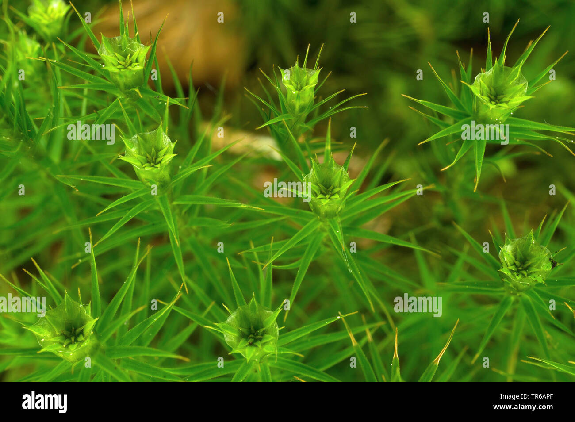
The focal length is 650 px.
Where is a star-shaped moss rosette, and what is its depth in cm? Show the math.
Pixel: (336, 212)
Endpoints: (329, 120), (373, 308)
Size in the image = sqrt((373 - 329)^2 + (308 - 120)^2) = 193 px
Actual size: about 1.9 cm
Depth = focal length * actual size / size in the image = 650 * 1.9 / 193 = 6.4 cm
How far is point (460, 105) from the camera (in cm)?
6.6
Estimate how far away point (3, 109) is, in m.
0.065
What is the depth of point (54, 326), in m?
0.059
